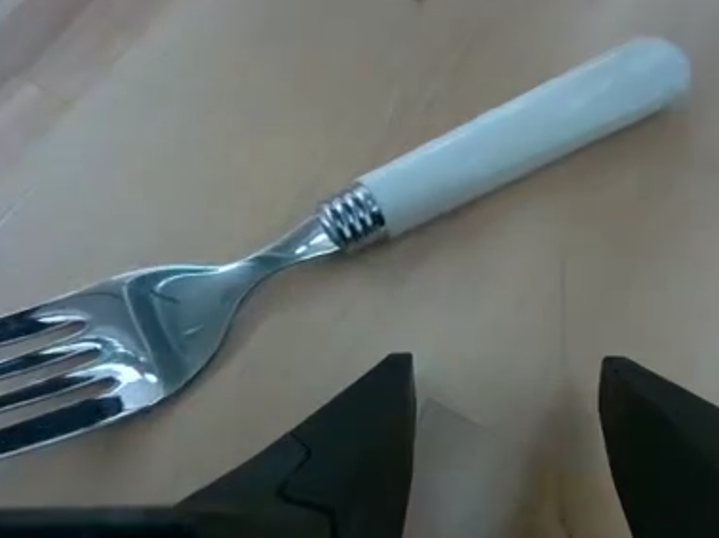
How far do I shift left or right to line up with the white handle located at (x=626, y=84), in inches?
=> For the white handle located at (x=626, y=84): 1.1 inches right.
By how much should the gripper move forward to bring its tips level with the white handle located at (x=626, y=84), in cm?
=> Still 4.5 centimeters.
